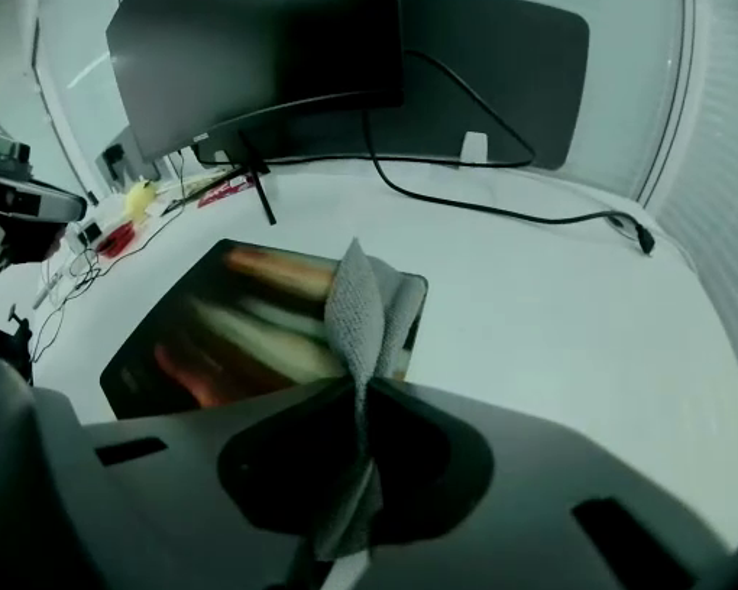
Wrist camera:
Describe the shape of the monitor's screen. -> It is a wide rectangle with a gentle curve.
Please report the distance between the lens and point (319, 208). Give it in mm. Roughly is fine. Use a full sentence. -> Point (319, 208) has a depth from the camera of 250 mm.
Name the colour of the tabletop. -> White
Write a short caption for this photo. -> A gripper pinches a grey cloth above a desk with a monitor, a colourful mat and loose cables.
What distance separates the cloth at (358, 308) from the camera (mm)? Roughly is fine. Use a full sentence. -> The range from the camera to the cloth at (358, 308) is 129 mm.
